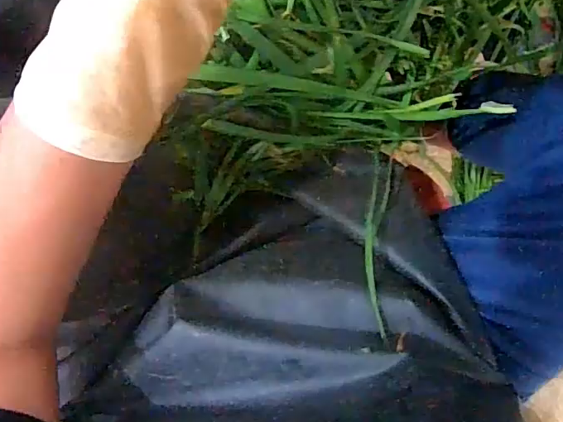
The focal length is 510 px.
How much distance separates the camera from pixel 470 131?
1.538 ft

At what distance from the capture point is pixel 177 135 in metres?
0.33

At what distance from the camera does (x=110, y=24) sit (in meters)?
0.15

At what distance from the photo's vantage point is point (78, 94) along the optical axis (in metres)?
0.17

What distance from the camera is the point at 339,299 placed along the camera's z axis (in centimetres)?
31.3

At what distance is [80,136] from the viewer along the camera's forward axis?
17.9cm

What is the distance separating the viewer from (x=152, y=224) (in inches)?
13.55

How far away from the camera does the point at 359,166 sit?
0.40 meters

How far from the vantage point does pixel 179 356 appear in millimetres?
280
